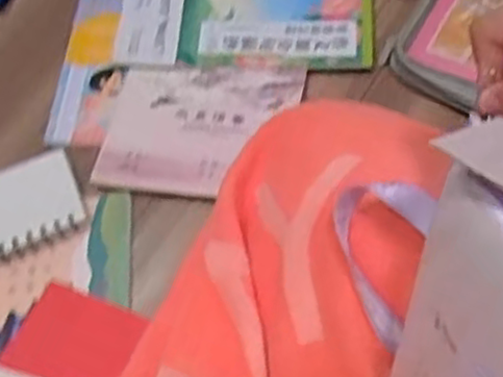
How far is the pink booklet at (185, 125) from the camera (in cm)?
70.0
